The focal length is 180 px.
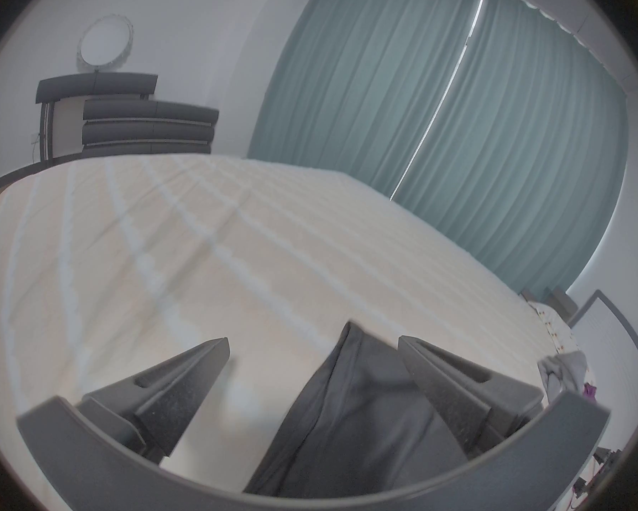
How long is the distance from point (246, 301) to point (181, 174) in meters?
0.308

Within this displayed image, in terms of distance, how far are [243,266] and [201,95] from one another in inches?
76.58

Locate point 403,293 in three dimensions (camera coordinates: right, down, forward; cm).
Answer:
(12.4, 5.6, 25.6)

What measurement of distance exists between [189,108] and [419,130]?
187.2 centimetres

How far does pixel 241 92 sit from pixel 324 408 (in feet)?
7.191

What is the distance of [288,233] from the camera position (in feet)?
0.857

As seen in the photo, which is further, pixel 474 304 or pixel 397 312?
pixel 474 304

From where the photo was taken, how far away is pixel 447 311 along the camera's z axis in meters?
0.267

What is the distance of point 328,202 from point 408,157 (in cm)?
111.6

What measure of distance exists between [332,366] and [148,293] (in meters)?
0.155

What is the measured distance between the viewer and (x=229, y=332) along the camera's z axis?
123 millimetres

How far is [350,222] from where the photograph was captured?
0.397 metres

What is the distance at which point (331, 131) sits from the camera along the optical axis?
1.385 m

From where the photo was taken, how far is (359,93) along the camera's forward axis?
115.5 cm

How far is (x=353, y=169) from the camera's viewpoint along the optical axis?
1.407m

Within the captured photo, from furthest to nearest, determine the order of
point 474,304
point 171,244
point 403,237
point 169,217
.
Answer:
point 403,237, point 474,304, point 169,217, point 171,244

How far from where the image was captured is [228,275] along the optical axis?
0.162 metres

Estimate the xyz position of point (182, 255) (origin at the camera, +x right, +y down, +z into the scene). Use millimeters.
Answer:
(-132, 0, 153)

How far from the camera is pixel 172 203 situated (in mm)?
207

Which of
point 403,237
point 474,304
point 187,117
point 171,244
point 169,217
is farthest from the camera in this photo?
point 187,117

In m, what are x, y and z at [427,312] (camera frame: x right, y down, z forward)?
(0.160, 0.084, 0.244)

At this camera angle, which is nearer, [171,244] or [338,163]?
[171,244]

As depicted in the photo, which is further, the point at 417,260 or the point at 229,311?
the point at 417,260
